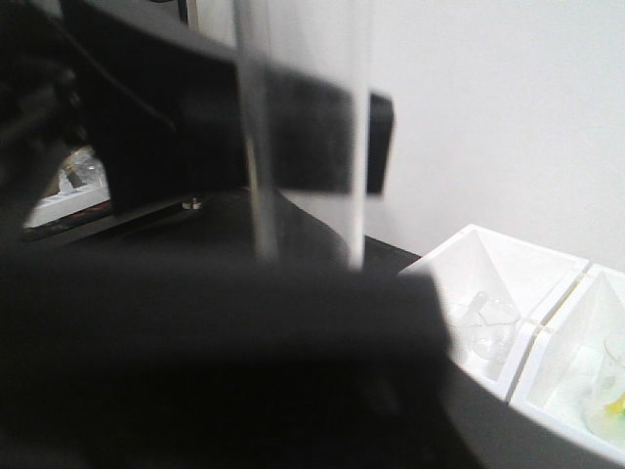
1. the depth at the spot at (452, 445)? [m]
0.063
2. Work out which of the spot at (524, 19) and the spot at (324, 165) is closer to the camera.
spot at (324, 165)
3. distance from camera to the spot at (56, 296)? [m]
0.044
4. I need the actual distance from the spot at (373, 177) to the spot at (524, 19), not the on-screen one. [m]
0.591
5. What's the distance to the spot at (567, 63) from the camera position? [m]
0.591
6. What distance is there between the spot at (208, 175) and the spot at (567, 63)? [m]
0.609
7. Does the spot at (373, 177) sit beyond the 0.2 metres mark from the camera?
nope
